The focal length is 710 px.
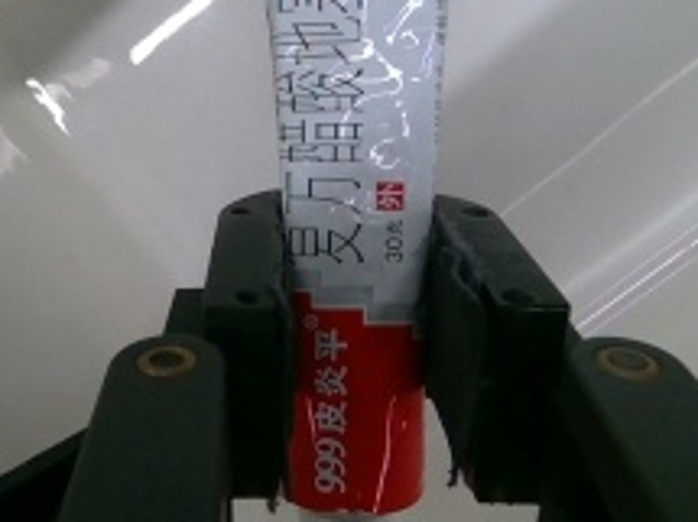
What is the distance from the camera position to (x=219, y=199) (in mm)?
167

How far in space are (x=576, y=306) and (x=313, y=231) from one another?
0.108 m

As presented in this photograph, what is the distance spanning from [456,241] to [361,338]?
0.019m

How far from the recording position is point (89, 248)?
0.165 m

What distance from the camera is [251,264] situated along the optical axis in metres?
0.086

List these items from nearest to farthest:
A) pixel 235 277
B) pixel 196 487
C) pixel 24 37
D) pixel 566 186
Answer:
pixel 196 487 → pixel 235 277 → pixel 24 37 → pixel 566 186

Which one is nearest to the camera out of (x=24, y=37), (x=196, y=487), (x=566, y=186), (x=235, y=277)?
(x=196, y=487)

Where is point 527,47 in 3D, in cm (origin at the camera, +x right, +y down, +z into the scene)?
(4.1, -5.0, 16.6)

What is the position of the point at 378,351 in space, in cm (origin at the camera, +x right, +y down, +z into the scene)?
(0.4, 1.3, 10.0)

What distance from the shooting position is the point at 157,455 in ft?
0.195

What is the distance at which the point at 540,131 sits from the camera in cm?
17.1

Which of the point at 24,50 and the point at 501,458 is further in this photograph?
the point at 24,50

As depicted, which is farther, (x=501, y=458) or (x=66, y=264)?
(x=66, y=264)

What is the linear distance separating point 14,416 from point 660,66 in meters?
0.180

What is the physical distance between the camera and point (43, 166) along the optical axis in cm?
16.0

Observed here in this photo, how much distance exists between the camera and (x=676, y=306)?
0.601 feet

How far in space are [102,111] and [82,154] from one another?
0.036ft

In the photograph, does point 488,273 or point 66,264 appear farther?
point 66,264

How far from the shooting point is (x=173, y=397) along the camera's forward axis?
67 millimetres

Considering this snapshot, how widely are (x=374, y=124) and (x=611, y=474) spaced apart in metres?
0.048

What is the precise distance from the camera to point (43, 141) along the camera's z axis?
0.159 m

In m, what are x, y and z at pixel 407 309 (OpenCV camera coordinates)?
(0.008, 0.007, 0.099)

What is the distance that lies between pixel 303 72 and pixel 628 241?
0.120 metres
